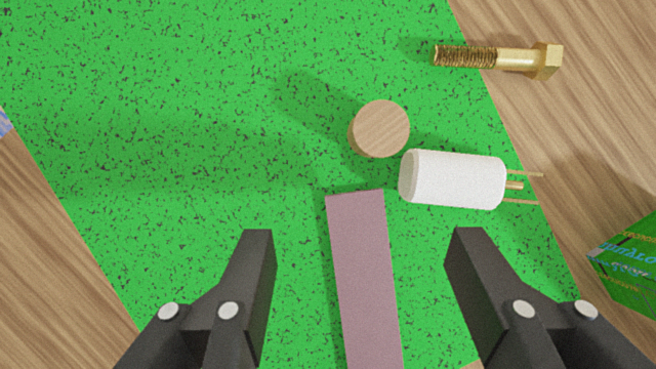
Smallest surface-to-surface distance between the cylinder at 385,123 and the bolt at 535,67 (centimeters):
3.0 cm
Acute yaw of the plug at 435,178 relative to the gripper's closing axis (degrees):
7 degrees
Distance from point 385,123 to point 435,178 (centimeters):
3.2 cm
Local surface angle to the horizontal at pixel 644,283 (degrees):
90 degrees
